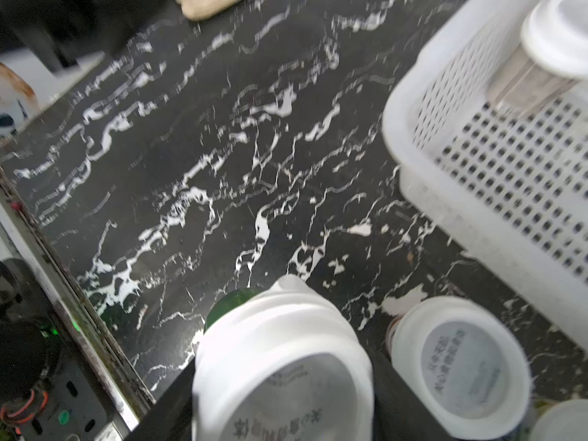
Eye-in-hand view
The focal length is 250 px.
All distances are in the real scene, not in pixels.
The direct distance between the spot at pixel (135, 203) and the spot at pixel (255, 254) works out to 147 mm.
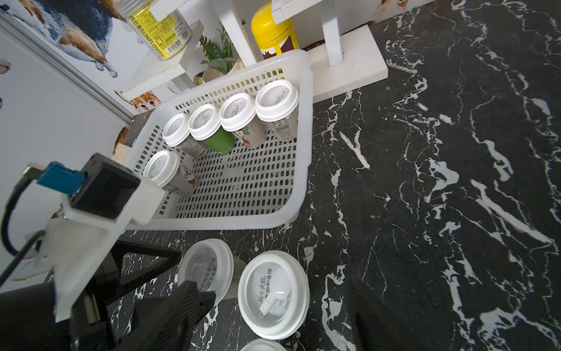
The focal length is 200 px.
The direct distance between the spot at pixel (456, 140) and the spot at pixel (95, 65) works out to 946 mm.
